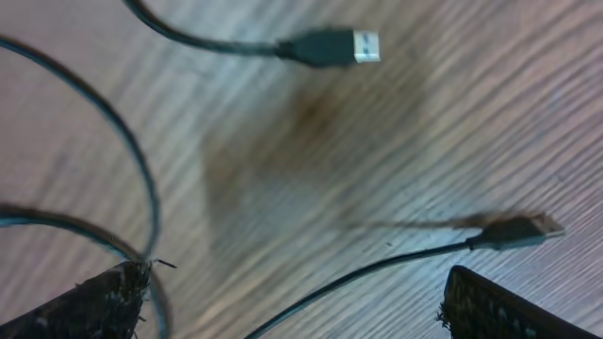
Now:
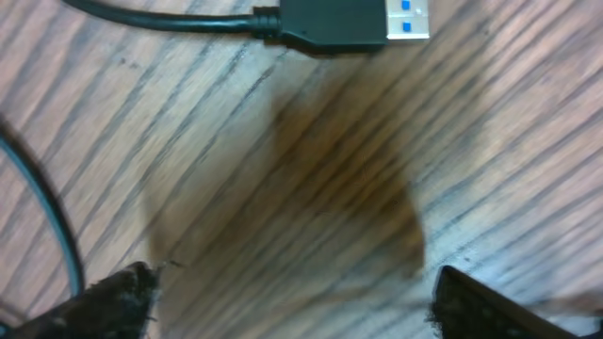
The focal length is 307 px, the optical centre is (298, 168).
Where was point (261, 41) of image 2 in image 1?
[279, 59]
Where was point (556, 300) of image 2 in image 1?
[461, 220]
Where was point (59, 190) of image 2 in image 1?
[147, 152]
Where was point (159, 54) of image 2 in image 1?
[216, 66]
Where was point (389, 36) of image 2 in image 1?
[356, 57]
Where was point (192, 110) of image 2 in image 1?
[236, 100]
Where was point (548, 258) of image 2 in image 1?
[456, 193]
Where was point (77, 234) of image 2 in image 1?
[157, 182]
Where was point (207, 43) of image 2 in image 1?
[247, 60]
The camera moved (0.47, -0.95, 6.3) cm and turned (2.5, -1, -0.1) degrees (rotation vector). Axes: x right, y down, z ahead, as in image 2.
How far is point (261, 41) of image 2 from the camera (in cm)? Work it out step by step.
Same point in image 1: (279, 59)
Lens distortion: small
Corrected for the turn = (279, 59) rotated by (-2.5, 1, 0.1) degrees = (285, 74)
Disparity in y = 74 - 41 = 33 px
Pixels from centre = 74 - 168 = -94 px
Depth = (focal length × move down - pixels from centre × move ahead) / disparity = (307 × (-0.95) - (-94) × 6.3) / 33 = (-291.65 - (-592.2)) / 33 = 300.55 / 33 = 9.1 cm
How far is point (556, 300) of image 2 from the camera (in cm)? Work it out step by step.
Same point in image 1: (461, 220)
Lens distortion: small
Corrected for the turn = (461, 220) rotated by (-2.5, 1, 0.1) degrees = (469, 235)
Disparity in x = 469 - 556 = -87 px
Pixels from centre = 469 - 298 = 171 px
Depth = (focal length × move right - pixels from centre × move ahead) / disparity = (307 × 0.47 - 171 × 6.3) / (-87) = (144.29 - 1077.3) / (-87) = -933.01 / (-87) = 10.7 cm
